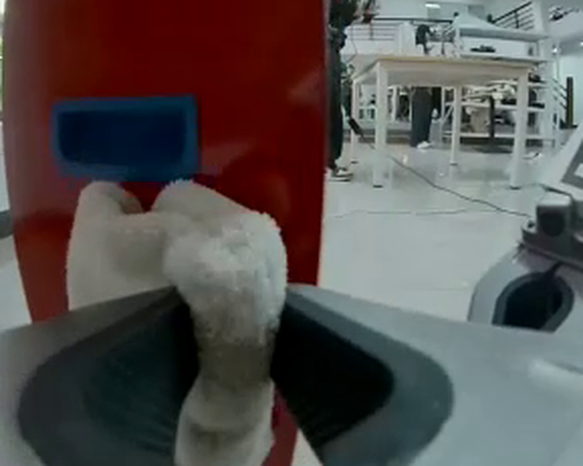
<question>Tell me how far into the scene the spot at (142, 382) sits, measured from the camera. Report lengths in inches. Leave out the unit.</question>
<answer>3.0</answer>
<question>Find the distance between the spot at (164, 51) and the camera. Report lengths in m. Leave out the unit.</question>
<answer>0.099</answer>
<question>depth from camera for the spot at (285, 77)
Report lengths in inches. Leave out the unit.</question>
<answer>4.1</answer>
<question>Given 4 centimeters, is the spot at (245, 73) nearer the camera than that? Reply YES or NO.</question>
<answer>NO</answer>
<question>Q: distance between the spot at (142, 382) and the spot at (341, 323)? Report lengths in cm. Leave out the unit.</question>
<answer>5.4</answer>
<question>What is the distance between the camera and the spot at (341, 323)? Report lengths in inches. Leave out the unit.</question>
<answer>3.3</answer>
